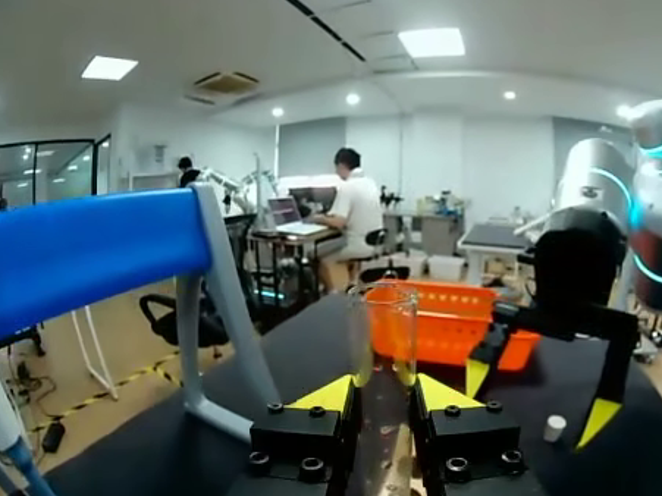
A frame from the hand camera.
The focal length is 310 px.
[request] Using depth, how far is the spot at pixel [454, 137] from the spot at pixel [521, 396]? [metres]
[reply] 5.06 meters
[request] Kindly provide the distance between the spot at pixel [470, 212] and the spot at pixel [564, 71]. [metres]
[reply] 2.76 meters
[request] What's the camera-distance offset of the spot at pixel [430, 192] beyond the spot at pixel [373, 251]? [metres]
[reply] 2.36 meters
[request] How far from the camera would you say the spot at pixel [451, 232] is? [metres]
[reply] 3.68 meters
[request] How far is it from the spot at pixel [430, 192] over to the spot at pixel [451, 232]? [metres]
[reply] 1.42 meters
